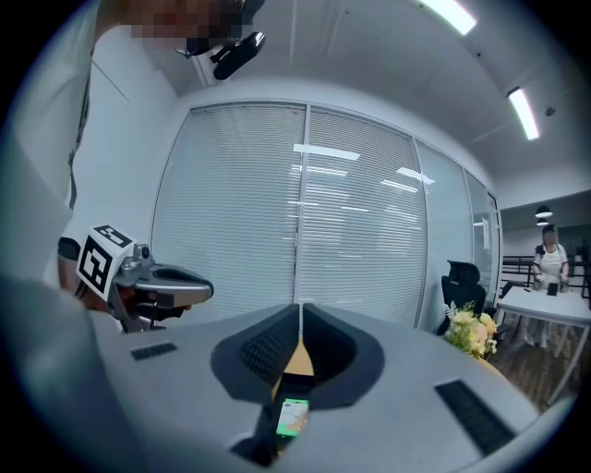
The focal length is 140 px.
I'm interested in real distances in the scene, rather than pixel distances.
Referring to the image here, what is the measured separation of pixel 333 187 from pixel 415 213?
750 millimetres

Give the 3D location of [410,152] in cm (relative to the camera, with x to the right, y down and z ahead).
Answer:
(108.9, -78.9, 100.8)

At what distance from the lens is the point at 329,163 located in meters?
0.922

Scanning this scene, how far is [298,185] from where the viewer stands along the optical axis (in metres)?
0.888

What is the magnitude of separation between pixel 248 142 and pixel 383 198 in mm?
1082

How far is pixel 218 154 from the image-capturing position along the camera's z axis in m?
0.853

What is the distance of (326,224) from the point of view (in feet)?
2.918

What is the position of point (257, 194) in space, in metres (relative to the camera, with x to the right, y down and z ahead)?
(-0.257, -0.260, 0.858)

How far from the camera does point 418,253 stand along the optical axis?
0.938m

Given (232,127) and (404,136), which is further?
(404,136)

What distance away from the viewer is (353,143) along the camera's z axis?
37.60 inches

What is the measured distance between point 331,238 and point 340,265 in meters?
0.185

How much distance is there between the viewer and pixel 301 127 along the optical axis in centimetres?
92.5

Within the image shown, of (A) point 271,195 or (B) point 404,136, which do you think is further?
(B) point 404,136

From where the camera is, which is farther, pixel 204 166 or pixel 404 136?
pixel 404 136

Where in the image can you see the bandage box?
(293,415)

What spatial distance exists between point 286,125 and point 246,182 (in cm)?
56.8

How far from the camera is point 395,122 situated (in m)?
1.011
